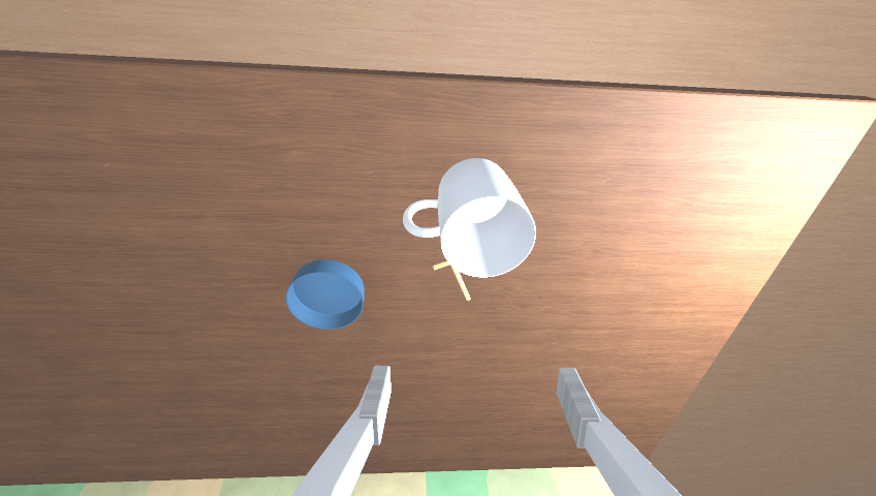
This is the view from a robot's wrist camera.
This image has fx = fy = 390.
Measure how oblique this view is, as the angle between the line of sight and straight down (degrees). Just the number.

34

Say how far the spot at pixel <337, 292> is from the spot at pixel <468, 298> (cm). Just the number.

19

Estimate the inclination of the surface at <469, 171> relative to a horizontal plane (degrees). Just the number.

87

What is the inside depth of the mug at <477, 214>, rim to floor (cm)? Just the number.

10

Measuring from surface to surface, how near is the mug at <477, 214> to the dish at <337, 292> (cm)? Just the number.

13

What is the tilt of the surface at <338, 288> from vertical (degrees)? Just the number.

90

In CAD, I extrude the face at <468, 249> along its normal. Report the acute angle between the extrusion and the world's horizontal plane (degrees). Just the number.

2

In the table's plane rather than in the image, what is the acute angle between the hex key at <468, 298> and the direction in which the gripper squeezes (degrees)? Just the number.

70

